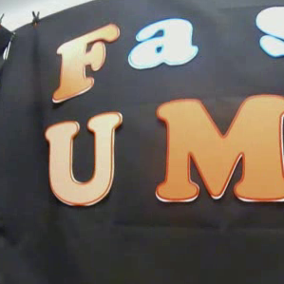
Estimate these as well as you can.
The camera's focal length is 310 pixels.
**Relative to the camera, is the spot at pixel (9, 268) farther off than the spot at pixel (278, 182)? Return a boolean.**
True

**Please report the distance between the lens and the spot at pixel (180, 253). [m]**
0.685 m.

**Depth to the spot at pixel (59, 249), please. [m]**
0.829 m.

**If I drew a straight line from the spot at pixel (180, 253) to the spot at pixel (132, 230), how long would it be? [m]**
0.143 m.

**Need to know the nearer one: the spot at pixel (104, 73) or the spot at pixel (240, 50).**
The spot at pixel (240, 50).

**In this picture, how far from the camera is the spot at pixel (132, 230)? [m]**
0.755 m.

